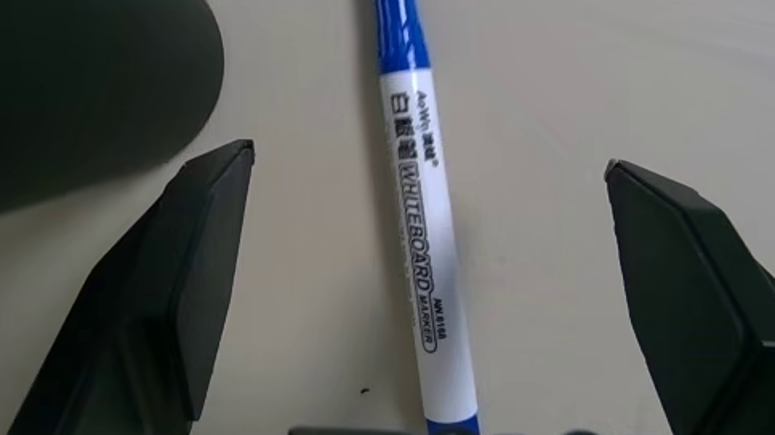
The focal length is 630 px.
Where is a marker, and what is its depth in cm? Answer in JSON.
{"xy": [407, 80], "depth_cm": 15.4}
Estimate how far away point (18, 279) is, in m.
0.172
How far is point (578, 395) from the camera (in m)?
0.162
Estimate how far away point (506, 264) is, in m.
0.162
